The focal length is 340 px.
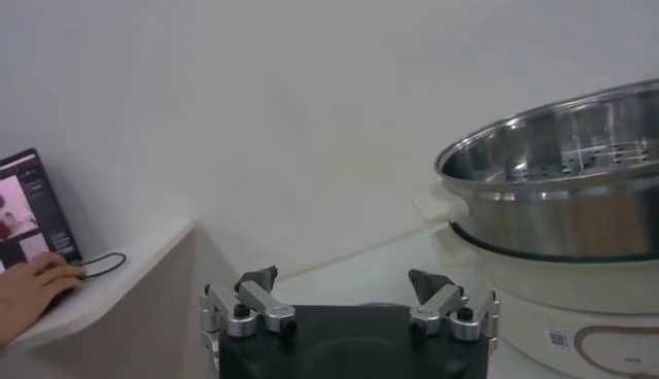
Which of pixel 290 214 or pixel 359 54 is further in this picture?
pixel 290 214

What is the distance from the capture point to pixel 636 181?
0.764 ft

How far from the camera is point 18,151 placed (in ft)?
2.328

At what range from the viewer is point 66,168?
0.719 metres

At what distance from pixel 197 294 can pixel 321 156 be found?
441 millimetres

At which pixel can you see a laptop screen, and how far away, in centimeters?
[36,208], 69.7 centimeters

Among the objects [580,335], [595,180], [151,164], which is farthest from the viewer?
[151,164]

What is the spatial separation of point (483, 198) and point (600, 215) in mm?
88

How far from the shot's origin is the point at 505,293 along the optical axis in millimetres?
363

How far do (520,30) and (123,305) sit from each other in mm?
1050

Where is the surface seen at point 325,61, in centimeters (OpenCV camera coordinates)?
(-1.0, -25.4, 66.4)

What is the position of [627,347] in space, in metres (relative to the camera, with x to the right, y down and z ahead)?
(0.257, 0.135, 0.291)

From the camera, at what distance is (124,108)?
2.256 ft

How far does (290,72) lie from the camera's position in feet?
2.196

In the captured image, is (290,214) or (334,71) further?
(290,214)

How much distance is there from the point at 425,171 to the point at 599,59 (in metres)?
0.388

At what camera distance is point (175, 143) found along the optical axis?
705 mm

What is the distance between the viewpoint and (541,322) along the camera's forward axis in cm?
33.6
